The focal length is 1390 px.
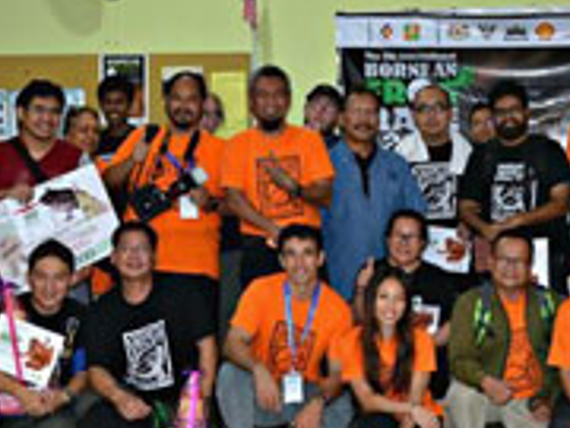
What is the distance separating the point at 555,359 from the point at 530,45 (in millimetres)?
3238

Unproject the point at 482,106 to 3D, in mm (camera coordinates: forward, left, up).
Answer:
(7531, -1080, 590)

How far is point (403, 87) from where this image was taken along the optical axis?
842 cm

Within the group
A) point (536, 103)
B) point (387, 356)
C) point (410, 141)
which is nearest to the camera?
point (387, 356)

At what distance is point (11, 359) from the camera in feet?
18.1

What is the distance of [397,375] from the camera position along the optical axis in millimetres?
5548

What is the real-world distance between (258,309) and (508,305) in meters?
1.04

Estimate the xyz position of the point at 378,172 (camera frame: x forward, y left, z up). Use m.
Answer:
(6.17, -0.42, 0.18)

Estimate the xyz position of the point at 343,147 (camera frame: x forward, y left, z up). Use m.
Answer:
(6.30, -0.27, 0.30)

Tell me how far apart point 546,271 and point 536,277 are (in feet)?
0.21

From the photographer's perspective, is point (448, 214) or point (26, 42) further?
point (26, 42)

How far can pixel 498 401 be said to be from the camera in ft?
18.6

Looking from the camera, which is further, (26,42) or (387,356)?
(26,42)

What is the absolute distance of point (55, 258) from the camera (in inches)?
223

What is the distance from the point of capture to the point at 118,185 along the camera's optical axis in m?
6.33

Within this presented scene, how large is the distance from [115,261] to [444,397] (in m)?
1.47

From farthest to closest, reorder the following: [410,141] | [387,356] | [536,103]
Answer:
1. [536,103]
2. [410,141]
3. [387,356]

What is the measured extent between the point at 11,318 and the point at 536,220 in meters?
2.27

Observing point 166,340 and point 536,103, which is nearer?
point 166,340

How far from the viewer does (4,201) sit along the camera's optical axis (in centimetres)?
605

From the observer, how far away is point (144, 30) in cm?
886

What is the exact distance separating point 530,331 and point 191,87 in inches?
74.2

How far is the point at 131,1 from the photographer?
350 inches
